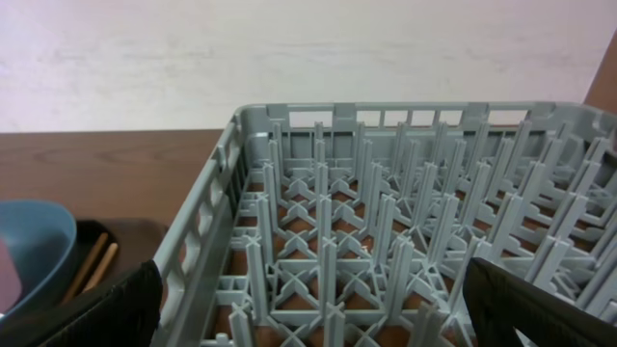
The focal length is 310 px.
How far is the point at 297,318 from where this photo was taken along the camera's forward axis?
0.832ft

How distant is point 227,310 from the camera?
0.273 m

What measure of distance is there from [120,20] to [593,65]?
0.814 meters

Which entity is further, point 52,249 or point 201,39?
point 201,39

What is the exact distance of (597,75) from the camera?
55.4 cm

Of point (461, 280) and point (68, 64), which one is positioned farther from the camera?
point (68, 64)

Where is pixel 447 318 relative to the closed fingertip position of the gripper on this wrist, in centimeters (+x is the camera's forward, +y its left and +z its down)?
(15.4, -11.4, 8.3)

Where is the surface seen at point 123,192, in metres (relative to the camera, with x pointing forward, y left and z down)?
(0.433, 0.253, 0.028)

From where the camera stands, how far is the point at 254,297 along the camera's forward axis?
241mm

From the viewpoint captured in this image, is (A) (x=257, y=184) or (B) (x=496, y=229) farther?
(A) (x=257, y=184)

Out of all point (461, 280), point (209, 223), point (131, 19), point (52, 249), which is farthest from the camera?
point (131, 19)

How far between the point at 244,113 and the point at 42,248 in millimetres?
267

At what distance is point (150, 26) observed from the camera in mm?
514

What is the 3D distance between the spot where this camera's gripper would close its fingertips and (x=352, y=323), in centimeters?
18.6

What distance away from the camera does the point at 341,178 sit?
1.352 ft

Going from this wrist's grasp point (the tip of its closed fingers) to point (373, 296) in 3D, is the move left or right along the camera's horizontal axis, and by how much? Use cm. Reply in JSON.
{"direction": "right", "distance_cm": 5.8}

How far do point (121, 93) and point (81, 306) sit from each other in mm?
609

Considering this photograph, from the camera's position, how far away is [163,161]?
1.665 feet

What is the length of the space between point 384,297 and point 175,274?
17.0 cm

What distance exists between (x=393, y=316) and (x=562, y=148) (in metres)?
0.385

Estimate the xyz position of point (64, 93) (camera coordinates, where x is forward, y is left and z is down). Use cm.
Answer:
(57.2, 44.6, -14.5)

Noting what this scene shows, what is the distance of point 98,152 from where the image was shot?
1.760ft

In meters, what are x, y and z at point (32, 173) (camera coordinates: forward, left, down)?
(0.479, 0.423, 0.003)

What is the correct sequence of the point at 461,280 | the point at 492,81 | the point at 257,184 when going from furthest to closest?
the point at 492,81 > the point at 257,184 > the point at 461,280

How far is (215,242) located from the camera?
0.285 m

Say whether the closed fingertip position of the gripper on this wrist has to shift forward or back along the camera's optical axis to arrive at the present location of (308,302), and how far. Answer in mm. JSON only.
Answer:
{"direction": "forward", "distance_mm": 176}

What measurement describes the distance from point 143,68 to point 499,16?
2.000ft
